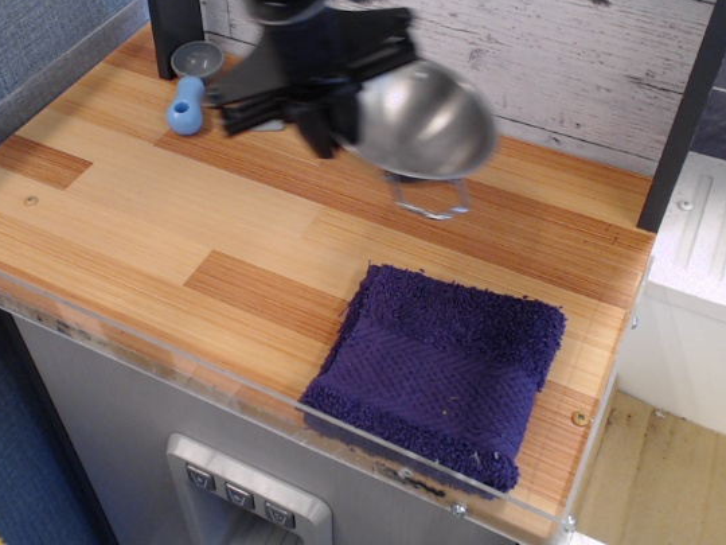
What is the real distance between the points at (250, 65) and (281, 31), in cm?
3.8
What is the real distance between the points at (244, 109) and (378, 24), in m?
0.075
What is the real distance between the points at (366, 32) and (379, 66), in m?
0.023
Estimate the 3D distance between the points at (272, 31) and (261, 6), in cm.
1.5
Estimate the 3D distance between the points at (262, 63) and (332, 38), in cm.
3.8
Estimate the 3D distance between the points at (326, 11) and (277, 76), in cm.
4.2
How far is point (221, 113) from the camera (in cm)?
39.1
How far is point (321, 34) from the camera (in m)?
0.356
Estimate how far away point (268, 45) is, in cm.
38.4
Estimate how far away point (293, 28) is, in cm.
34.7
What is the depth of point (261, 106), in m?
0.389
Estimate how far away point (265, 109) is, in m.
0.391
